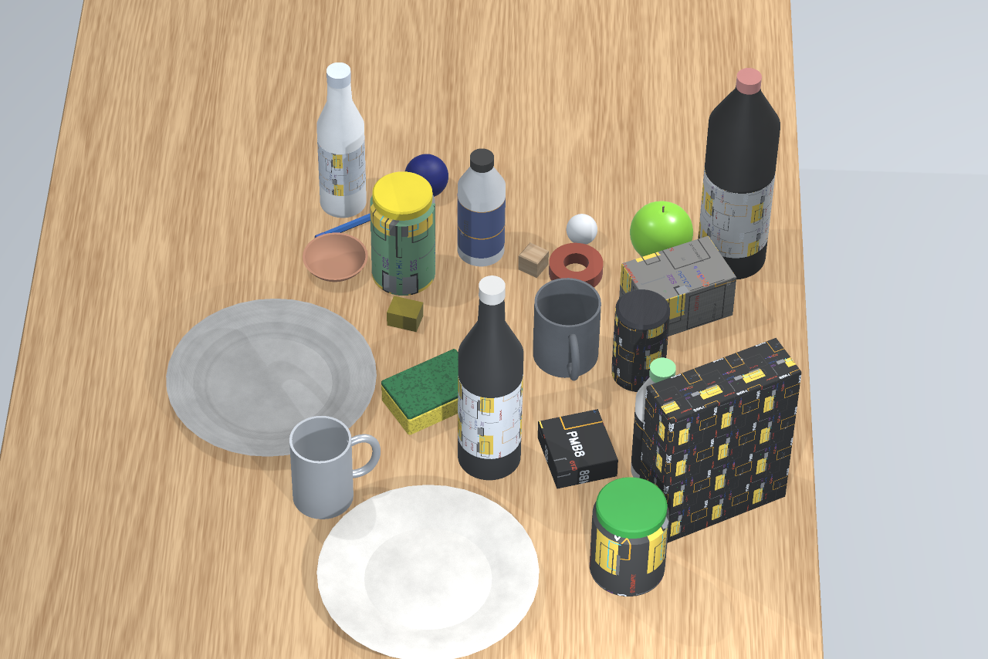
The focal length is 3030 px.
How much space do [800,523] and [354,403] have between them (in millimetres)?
558

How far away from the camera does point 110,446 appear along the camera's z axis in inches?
143.66

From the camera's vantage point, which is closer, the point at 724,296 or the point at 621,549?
the point at 621,549

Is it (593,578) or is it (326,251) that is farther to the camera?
(326,251)

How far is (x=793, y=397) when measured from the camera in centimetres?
346.9

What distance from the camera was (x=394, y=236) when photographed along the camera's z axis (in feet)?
12.25

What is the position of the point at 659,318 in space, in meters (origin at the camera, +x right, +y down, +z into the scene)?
(0.198, -0.013, 3.634)

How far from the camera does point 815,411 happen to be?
4.50 meters

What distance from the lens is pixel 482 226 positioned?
3802 mm

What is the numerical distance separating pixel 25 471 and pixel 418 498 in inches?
18.61

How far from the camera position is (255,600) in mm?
3496

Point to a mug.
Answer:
[566, 328]

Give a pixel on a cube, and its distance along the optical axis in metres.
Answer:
(533,260), 3.826 metres

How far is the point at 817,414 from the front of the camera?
14.756 feet

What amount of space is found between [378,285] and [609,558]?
21.85 inches

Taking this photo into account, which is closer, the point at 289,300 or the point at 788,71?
the point at 289,300

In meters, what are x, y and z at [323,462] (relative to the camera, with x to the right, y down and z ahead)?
(-0.197, 0.154, 3.502)

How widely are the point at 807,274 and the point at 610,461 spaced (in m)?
1.17

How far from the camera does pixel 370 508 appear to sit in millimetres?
3570
